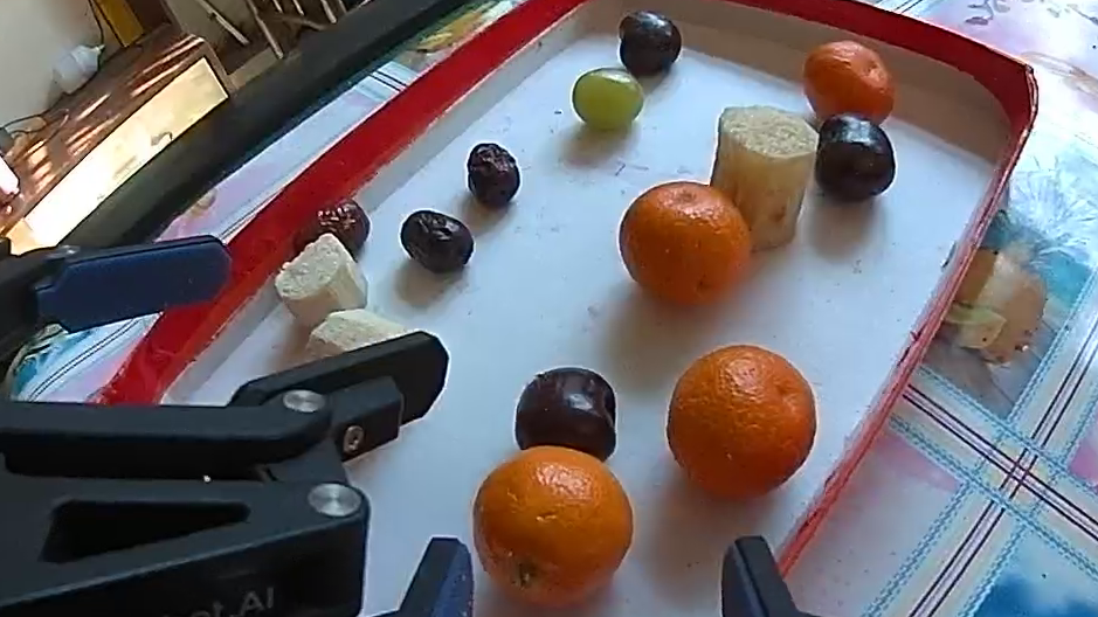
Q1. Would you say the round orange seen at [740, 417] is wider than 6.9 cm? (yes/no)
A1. No

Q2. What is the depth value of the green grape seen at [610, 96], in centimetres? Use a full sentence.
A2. The z-distance from the camera to the green grape seen at [610, 96] is 24.3 cm.

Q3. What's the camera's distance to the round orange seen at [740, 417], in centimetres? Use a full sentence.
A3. The round orange seen at [740, 417] lies at roughly 15.5 cm from the camera.

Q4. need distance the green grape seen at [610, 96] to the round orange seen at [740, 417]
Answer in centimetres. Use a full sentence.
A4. Measured point to point, the green grape seen at [610, 96] and the round orange seen at [740, 417] are 14.3 cm apart.

